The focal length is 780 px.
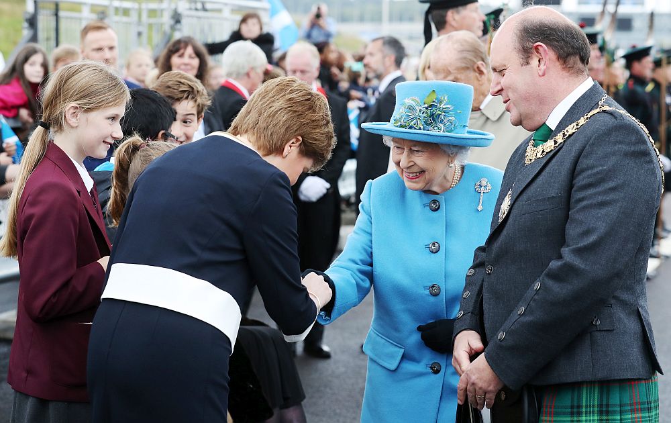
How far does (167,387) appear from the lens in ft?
7.03

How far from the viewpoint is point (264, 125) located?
7.66 ft

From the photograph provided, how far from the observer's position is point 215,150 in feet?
7.30

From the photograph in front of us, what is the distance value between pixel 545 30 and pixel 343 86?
8.56 meters

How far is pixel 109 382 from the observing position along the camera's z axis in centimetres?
217

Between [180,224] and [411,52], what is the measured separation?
21.5 metres

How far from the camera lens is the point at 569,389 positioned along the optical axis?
85.1 inches

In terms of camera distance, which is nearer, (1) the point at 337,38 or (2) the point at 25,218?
(2) the point at 25,218

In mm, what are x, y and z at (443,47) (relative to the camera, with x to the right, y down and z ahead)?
(562, -857, 4090)

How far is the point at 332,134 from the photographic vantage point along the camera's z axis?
2.53 metres

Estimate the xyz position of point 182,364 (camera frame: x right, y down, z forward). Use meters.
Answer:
(-0.42, 0.42, 2.13)

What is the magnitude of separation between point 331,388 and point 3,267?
88.5 inches

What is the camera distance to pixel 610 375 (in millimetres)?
2084

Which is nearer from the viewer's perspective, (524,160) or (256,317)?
(524,160)

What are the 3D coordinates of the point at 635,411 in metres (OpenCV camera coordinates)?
(0.82, 0.55, 2.15)

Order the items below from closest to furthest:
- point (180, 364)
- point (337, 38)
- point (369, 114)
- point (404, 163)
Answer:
point (180, 364) < point (404, 163) < point (369, 114) < point (337, 38)

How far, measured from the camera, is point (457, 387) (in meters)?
2.49

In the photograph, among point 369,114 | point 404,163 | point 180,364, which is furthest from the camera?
point 369,114

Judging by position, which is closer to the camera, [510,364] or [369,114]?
[510,364]

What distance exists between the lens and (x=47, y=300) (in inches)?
97.6

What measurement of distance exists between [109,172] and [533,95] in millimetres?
1902

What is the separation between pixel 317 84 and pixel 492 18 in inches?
86.8

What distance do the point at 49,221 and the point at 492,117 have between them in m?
2.41
